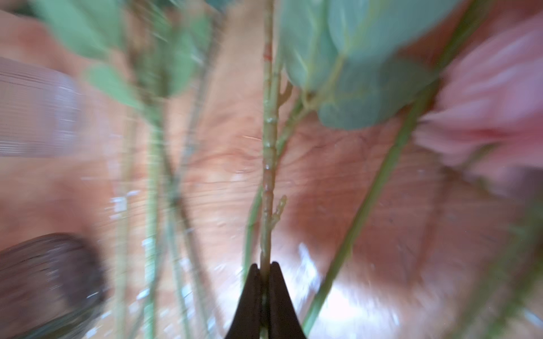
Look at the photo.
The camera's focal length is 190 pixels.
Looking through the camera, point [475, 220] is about 85 millimetres away.
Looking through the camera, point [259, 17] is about 120 millimetres away.
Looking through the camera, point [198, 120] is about 141 millimetres away.
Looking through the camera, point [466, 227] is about 86 millimetres away.
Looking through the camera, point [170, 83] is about 150 millimetres away.
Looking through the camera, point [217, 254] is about 138 millimetres away.
